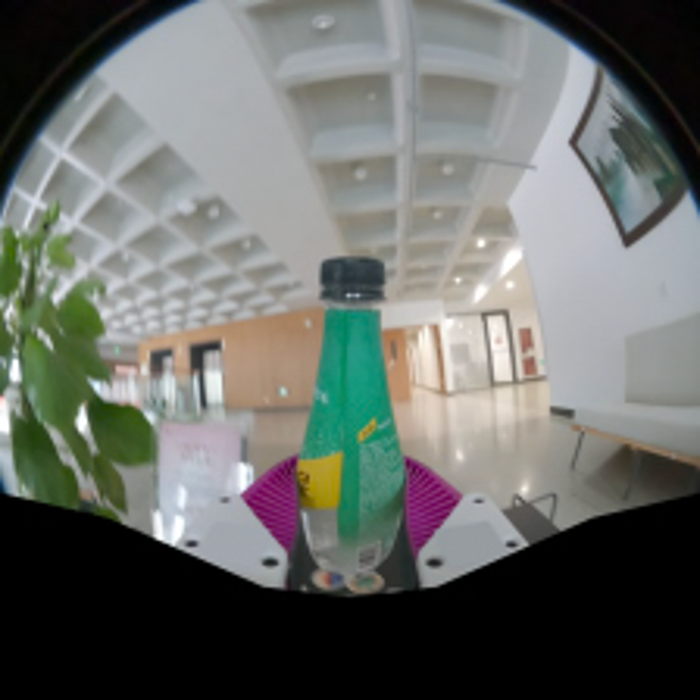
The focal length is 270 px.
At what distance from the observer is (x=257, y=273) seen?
549.6cm

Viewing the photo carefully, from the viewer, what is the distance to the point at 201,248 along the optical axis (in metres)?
3.737

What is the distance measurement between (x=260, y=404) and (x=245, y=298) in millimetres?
3050

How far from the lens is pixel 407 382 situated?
727.3 centimetres

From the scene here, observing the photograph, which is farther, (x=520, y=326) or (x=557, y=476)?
(x=520, y=326)

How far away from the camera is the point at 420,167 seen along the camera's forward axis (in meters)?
2.778

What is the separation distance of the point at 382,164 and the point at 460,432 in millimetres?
3437

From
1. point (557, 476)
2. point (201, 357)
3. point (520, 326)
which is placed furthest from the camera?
point (201, 357)

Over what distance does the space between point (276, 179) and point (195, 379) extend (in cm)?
665.6

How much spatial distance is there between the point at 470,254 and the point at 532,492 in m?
5.022

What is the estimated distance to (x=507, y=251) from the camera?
452.8cm

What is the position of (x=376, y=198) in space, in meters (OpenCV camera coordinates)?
(0.349, -2.022, 3.262)

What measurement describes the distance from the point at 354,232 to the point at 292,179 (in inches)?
79.81

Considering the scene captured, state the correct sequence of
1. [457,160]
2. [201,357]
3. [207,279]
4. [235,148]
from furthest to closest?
[201,357]
[207,279]
[457,160]
[235,148]

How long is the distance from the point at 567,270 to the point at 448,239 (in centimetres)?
251.8

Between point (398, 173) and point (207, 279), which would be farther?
point (207, 279)

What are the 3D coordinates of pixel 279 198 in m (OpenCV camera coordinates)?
(-0.838, -1.787, 2.811)

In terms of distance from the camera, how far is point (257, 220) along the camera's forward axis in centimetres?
317.9

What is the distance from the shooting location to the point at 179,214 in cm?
293.4

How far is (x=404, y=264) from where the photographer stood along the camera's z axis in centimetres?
539.3

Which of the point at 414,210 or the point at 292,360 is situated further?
the point at 292,360

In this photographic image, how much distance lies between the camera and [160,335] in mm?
7497

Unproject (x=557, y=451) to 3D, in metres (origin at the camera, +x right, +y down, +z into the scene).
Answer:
(1.666, 0.822, 1.587)
